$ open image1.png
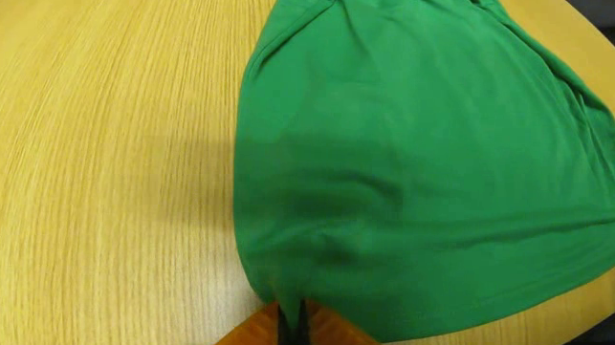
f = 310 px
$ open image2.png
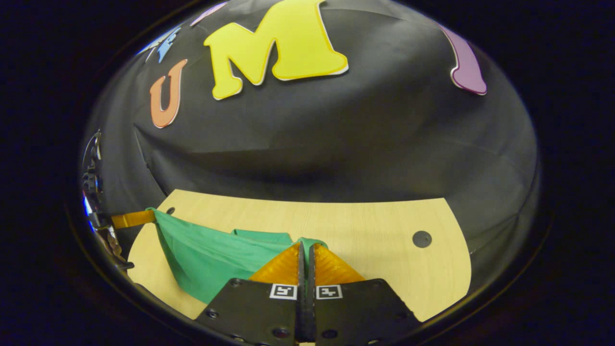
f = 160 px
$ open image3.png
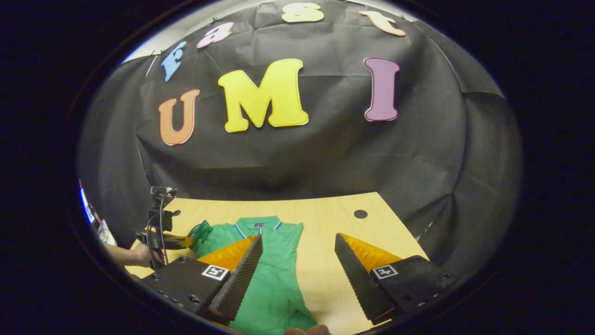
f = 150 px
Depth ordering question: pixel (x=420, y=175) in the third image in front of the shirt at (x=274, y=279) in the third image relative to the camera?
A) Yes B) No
B
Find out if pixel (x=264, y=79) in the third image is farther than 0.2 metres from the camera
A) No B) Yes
B
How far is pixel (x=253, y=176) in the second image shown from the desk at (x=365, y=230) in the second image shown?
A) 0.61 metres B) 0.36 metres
B
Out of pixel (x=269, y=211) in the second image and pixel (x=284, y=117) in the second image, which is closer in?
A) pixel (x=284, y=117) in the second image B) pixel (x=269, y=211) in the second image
A
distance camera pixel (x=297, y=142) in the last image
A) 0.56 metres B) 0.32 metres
A
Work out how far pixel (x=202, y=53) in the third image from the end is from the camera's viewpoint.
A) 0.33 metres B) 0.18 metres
B
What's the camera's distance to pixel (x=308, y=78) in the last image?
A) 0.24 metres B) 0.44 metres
B
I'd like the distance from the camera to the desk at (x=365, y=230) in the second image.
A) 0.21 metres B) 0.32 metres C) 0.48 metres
B
